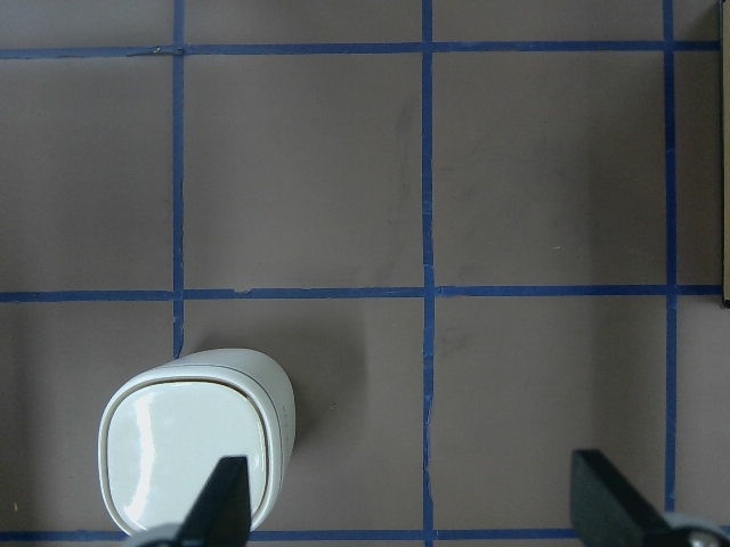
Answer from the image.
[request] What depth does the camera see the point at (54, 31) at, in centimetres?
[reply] 50.1 centimetres.
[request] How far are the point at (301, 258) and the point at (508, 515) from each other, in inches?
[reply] 12.6 inches.
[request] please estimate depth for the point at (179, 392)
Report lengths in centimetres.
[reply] 37.3 centimetres.
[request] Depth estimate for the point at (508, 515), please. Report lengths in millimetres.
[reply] 511 millimetres.
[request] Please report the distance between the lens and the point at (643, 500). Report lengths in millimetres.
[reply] 117 millimetres.
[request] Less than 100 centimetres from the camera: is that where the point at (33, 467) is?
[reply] Yes.
